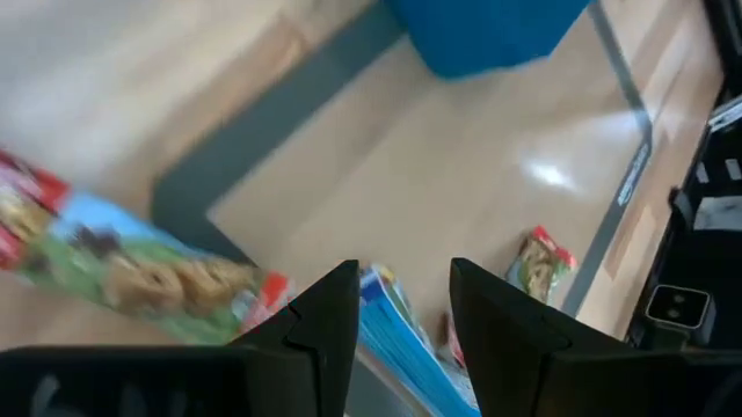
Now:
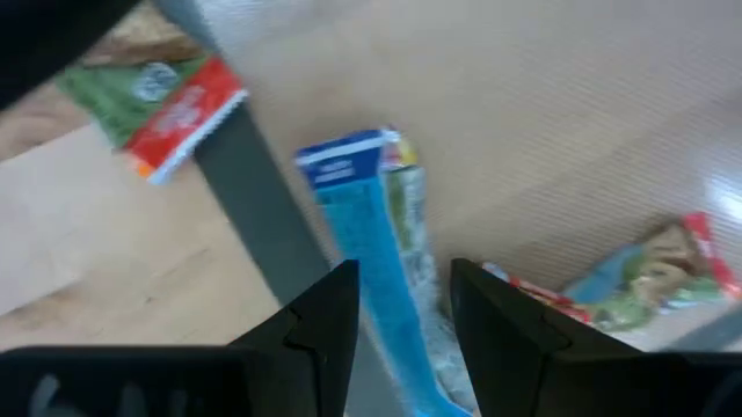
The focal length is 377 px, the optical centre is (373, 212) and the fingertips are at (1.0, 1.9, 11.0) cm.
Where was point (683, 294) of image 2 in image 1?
[553, 278]
